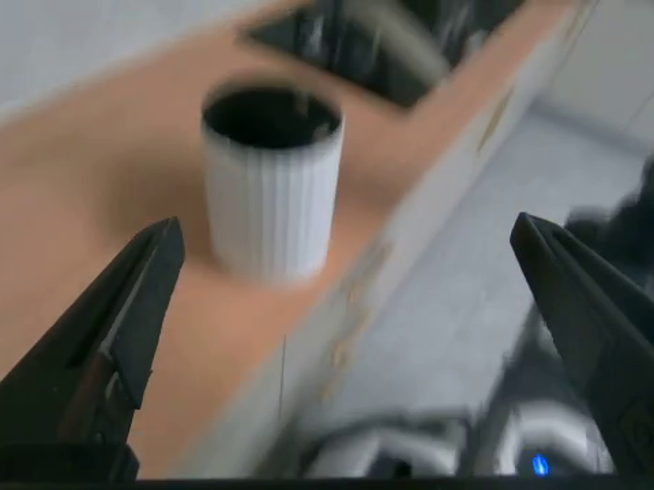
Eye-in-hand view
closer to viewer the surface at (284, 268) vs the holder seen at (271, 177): The holder seen at (271, 177)
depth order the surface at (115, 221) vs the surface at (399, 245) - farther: The surface at (399, 245)
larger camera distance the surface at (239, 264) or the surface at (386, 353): The surface at (386, 353)
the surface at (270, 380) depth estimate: 52 cm
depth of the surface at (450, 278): 140 cm
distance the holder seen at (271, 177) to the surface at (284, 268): 13 cm
